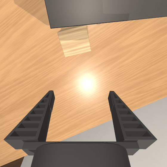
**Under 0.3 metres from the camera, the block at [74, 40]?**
yes

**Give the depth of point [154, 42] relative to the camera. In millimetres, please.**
Around 211 millimetres.

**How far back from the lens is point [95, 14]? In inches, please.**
Depth: 5.3 inches.

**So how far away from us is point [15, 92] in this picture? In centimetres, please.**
Approximately 25.6 centimetres.

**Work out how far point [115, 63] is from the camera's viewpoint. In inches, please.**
Point [115, 63] sits about 9.0 inches away.

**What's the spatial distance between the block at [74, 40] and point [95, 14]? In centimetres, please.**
Approximately 4.4 centimetres.

